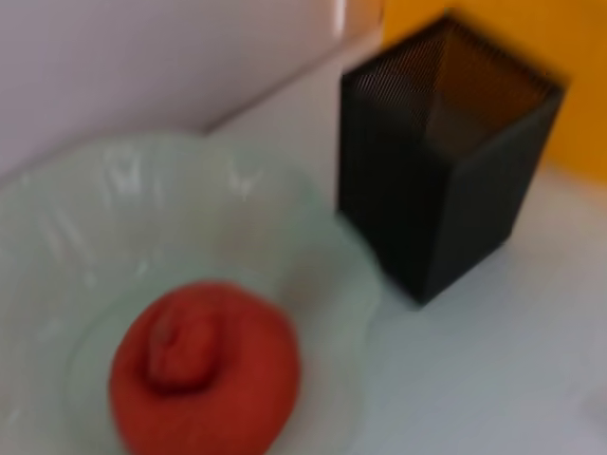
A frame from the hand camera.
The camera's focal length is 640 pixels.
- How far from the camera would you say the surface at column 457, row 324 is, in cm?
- 34.1 cm.
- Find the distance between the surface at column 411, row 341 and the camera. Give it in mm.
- 336 mm.
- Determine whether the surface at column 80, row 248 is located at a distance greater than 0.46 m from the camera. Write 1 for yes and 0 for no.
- 0
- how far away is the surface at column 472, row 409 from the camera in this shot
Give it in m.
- 0.313 m.
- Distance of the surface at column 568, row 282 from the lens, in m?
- 0.356 m.
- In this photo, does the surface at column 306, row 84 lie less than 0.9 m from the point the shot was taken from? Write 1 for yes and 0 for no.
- 1
